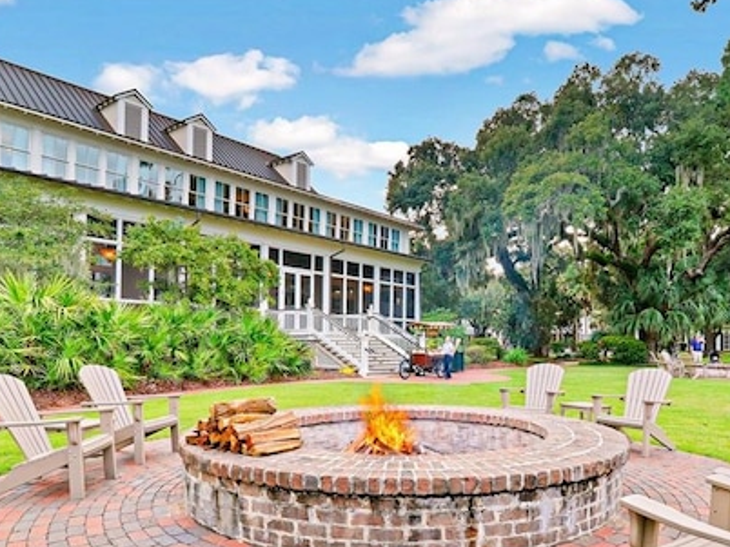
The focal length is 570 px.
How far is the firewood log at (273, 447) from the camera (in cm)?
375.8
